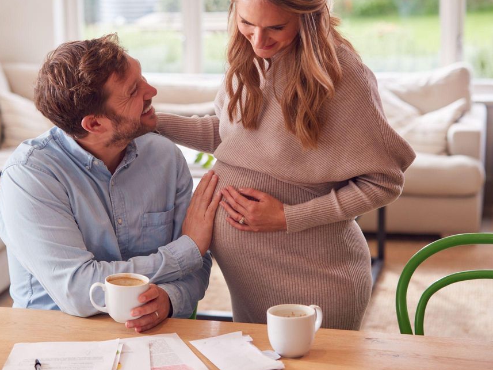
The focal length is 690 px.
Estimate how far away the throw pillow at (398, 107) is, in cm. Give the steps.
Edge pixels: (379, 86), (421, 114)
Actual size: about 32.9 cm
Size in pixels = sqrt((421 - 379)^2 + (114 - 86)^2) = 50 px
Depth = focal length * actual size / size in pixels = 690 * 32.9 / 50 = 454.0 cm
